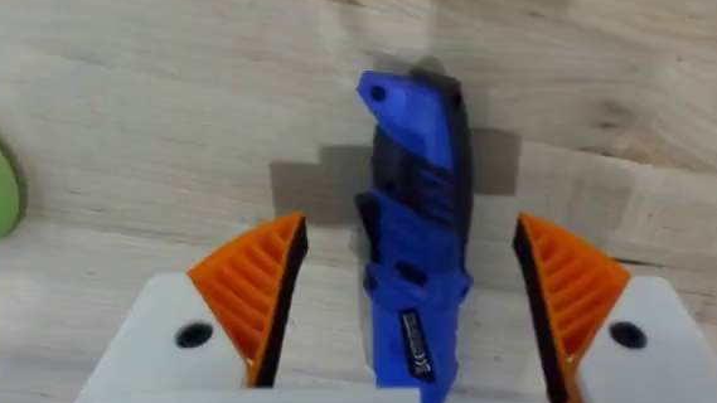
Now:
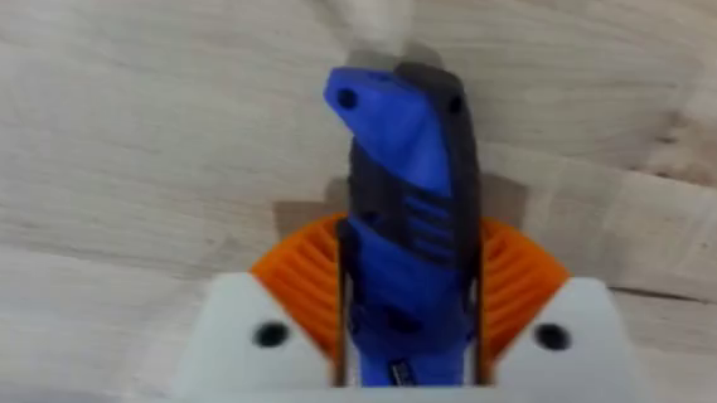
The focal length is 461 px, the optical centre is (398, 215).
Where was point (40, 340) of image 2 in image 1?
[99, 312]
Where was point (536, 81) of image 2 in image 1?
[497, 80]
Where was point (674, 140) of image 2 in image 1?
[613, 125]
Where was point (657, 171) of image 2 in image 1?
[602, 151]
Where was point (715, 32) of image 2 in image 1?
[633, 38]
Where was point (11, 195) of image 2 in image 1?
[87, 184]
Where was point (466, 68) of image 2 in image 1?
[443, 72]
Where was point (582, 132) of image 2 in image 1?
[538, 121]
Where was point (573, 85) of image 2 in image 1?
[527, 82]
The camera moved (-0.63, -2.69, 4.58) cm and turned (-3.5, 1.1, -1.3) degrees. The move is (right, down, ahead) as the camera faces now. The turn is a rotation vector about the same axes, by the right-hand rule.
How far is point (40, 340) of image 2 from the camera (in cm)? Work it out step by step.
Same point in image 1: (99, 312)
Lens distortion: small
With the camera's turn undone = (99, 312) rotated by (3.5, -1.1, 1.3) degrees = (88, 277)
Disparity in y = 277 - 340 = -63 px
Pixels from centre = 277 - 215 = 62 px
Depth = (focal length * move down - pixels from centre * move ahead) / disparity = (461 * (-2.69) - 62 * 4.58) / (-63) = (-1240.09 - 283.96) / (-63) = -1524.05 / (-63) = 24.2 cm
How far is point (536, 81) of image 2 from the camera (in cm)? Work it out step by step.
Same point in image 1: (497, 80)
Lens distortion: small
With the camera's turn undone = (497, 80) rotated by (3.5, -1.1, 1.3) degrees = (493, 52)
Disparity in x = 493 - 536 = -43 px
Pixels from centre = 493 - 398 = 95 px
Depth = (focal length * move right - pixels from centre * move ahead) / disparity = (461 * (-0.63) - 95 * 4.58) / (-43) = (-290.43 - 435.1) / (-43) = -725.53 / (-43) = 16.9 cm
